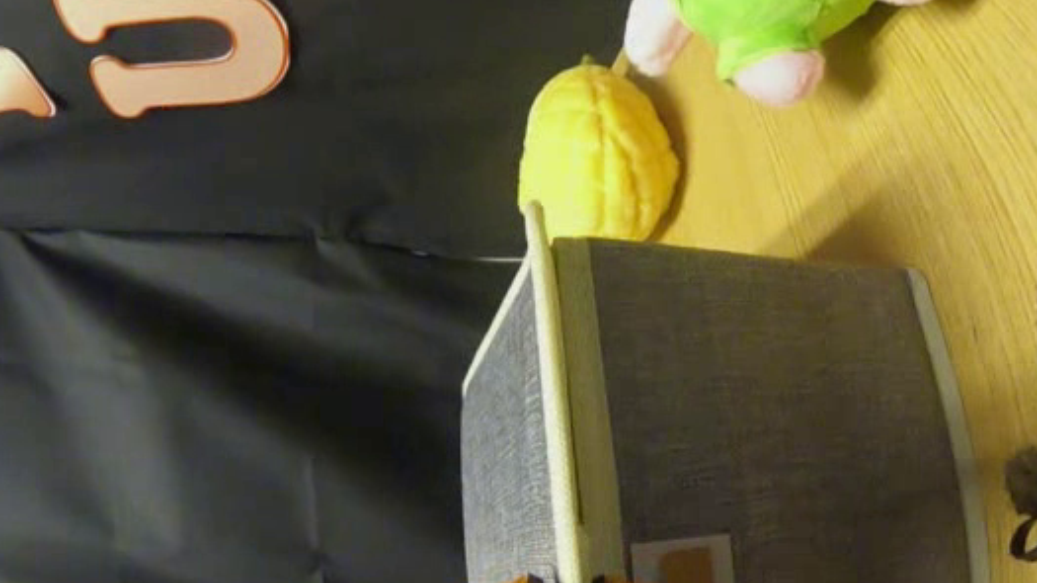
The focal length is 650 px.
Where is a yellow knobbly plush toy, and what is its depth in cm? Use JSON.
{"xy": [597, 172], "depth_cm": 44.4}
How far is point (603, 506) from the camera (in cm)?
16.1
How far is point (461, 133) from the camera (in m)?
0.869
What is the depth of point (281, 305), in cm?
99.6
